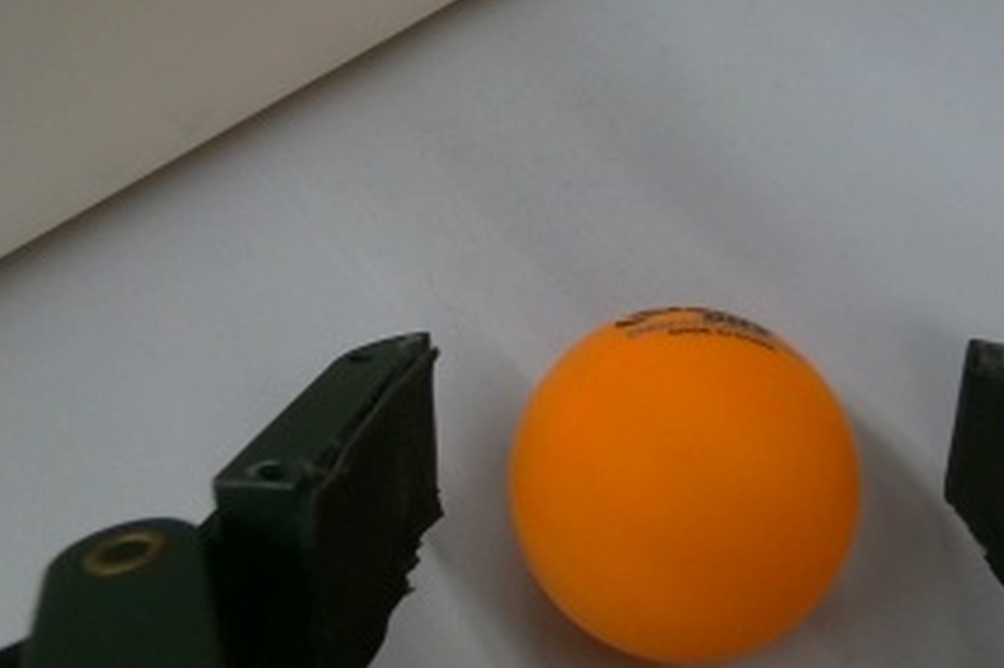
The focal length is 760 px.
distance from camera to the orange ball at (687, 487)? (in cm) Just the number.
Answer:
7.6
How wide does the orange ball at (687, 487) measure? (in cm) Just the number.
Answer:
3.9
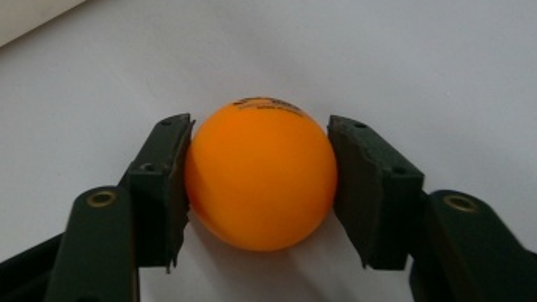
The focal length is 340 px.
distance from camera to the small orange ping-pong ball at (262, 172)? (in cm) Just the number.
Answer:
7.2
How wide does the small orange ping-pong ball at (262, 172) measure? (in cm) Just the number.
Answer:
3.5
